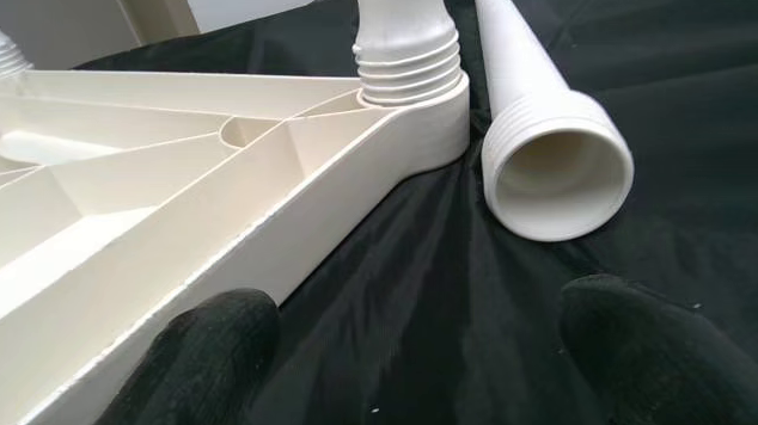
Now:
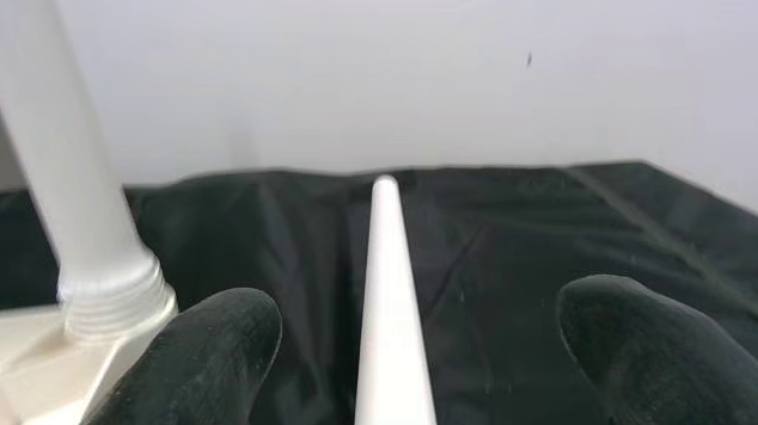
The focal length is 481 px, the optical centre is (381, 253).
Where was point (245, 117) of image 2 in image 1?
out of view
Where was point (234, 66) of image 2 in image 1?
out of view
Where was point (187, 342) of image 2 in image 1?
on the gripper
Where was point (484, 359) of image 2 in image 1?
[603, 79]
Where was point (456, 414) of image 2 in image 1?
hidden
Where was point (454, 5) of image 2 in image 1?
out of view
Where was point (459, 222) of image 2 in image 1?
[567, 3]
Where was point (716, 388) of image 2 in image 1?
on the gripper
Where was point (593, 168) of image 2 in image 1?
out of view
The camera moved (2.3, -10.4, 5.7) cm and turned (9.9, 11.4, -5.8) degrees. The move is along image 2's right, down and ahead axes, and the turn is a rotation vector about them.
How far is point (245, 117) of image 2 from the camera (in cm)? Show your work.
Same point in image 1: out of view, so can't triangulate
Depth ≈ 46.5 cm
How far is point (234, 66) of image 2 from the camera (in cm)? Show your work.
Same point in image 1: out of view, so can't triangulate
Depth ≈ 44.8 cm
